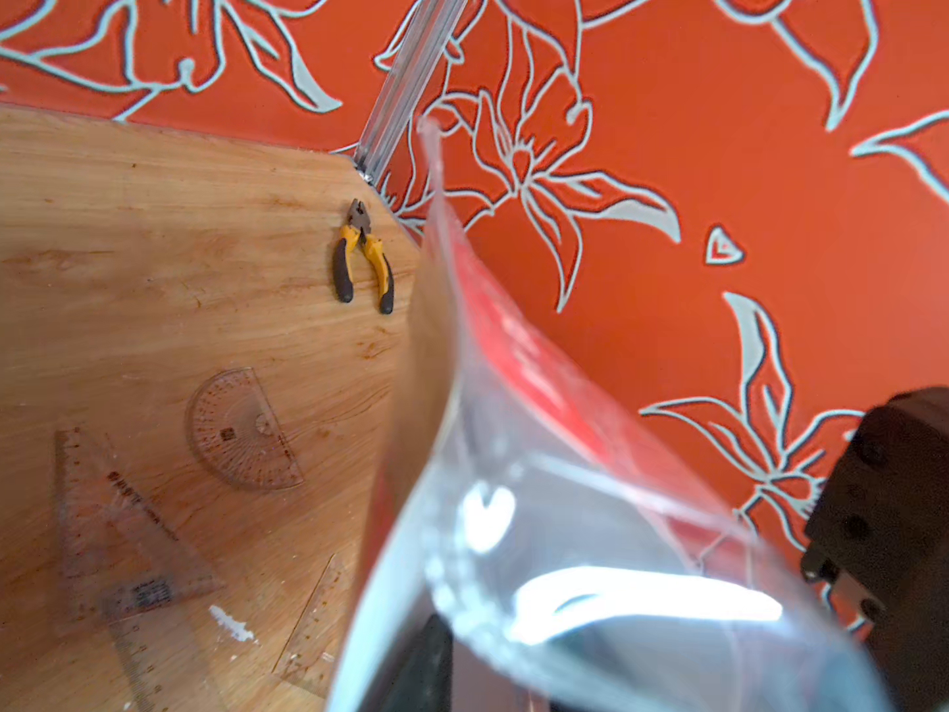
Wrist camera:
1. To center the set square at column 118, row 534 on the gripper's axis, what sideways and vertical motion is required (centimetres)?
left 20.6 cm / down 9.0 cm
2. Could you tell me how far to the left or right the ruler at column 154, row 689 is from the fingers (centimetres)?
left 16.7 cm
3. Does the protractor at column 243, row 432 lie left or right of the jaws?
left
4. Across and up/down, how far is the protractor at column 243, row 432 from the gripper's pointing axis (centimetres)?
left 17.9 cm / down 8.3 cm
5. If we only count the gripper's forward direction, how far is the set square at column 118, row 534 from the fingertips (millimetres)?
118 mm
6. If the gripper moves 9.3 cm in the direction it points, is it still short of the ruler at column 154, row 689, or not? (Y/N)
N
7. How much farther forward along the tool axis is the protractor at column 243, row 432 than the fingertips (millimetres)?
202 mm
